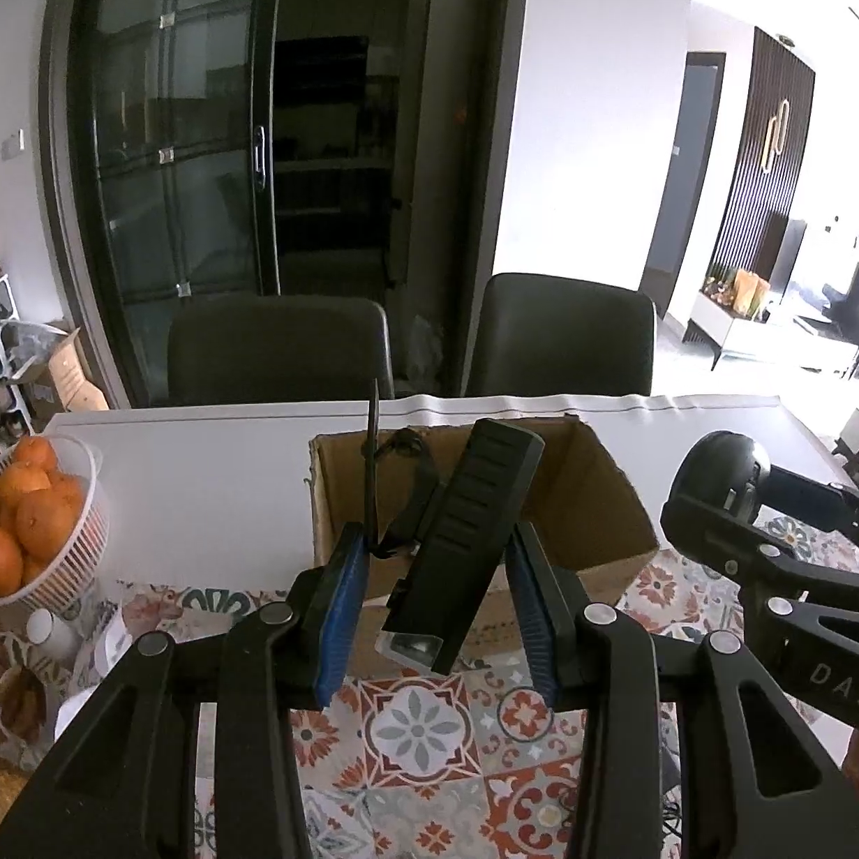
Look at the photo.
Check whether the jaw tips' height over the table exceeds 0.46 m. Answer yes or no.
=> no
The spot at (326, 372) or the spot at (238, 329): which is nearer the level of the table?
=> spot at (326, 372)
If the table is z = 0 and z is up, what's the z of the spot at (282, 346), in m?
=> 0.057
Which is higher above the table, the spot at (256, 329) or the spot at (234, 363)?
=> spot at (256, 329)
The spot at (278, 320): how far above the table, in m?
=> 0.093
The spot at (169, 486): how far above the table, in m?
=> 0.000
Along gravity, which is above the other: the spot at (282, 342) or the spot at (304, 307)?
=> spot at (304, 307)
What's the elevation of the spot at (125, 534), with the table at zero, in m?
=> 0.000
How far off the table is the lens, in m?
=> 0.380
